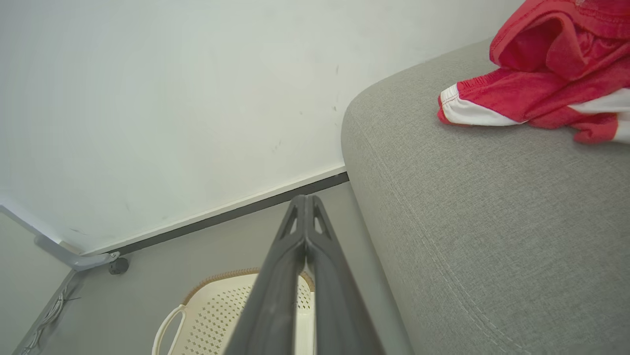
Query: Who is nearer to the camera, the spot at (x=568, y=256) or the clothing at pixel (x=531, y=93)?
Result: The closer one is the spot at (x=568, y=256).
